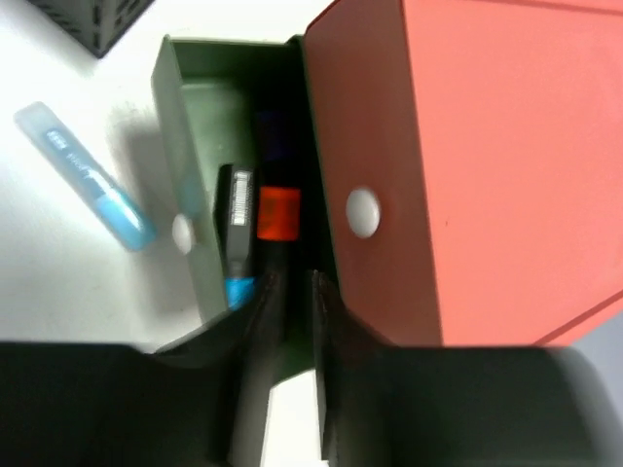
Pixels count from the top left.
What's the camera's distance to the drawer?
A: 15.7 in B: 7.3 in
B
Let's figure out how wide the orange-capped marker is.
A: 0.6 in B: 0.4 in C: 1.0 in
C
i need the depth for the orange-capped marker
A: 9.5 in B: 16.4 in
A
